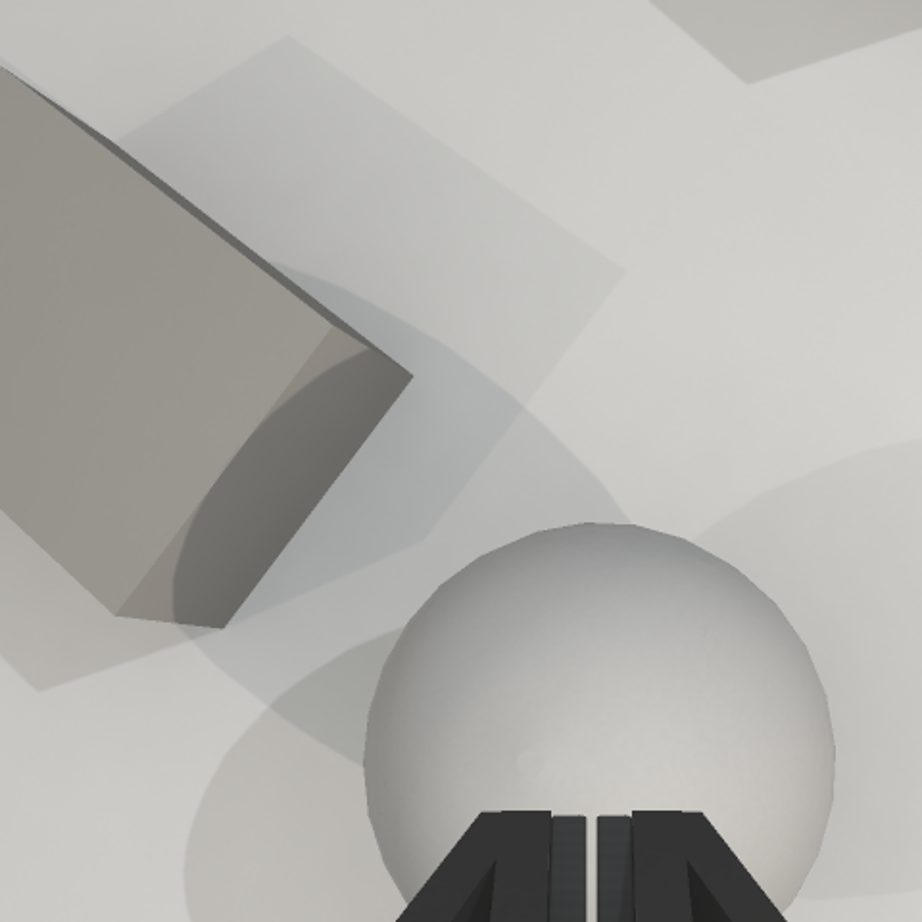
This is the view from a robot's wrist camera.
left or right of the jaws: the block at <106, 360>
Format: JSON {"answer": "left"}
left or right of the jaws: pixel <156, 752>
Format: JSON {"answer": "left"}
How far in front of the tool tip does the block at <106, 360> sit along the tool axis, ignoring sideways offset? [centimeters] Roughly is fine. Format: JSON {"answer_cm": 11}
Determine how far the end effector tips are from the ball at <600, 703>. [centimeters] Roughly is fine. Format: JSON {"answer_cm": 5}
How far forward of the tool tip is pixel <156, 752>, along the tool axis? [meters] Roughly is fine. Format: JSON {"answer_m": 0.10}
